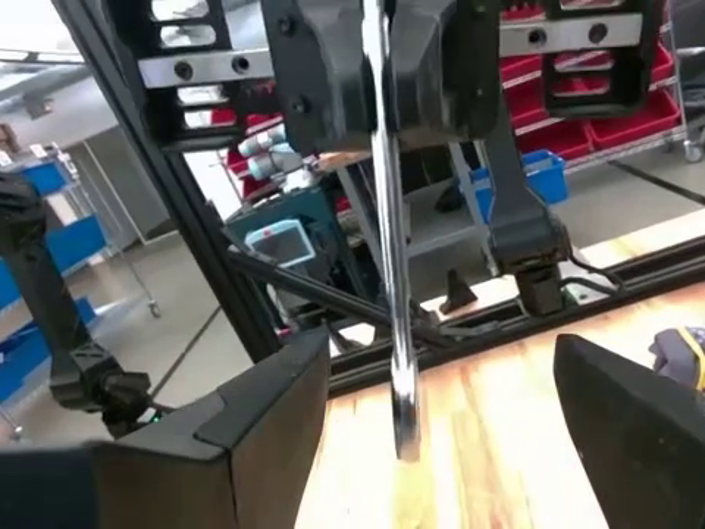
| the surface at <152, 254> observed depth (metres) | 5.334 |
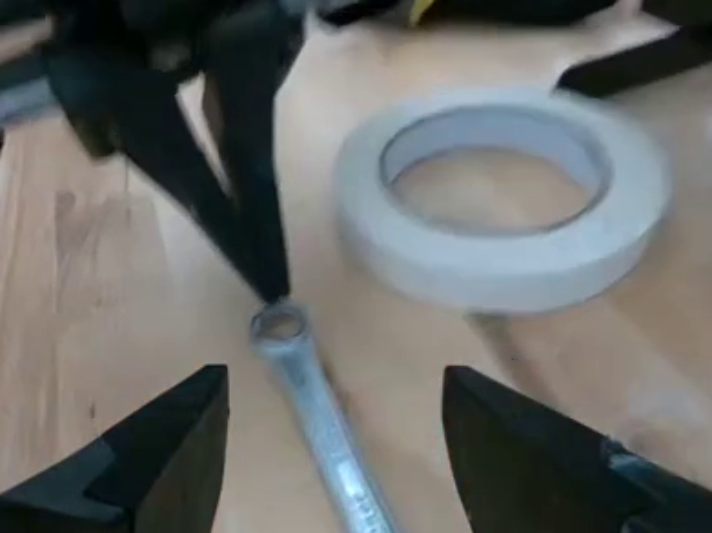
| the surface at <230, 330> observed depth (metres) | 0.198 |
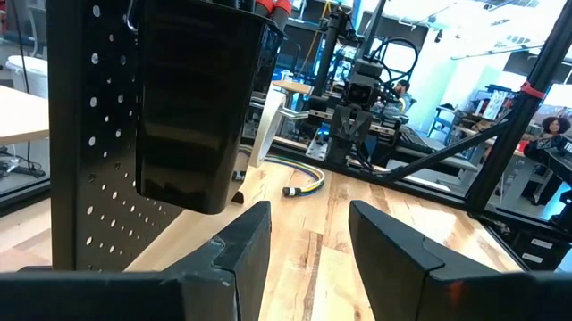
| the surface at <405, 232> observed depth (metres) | 0.076 |
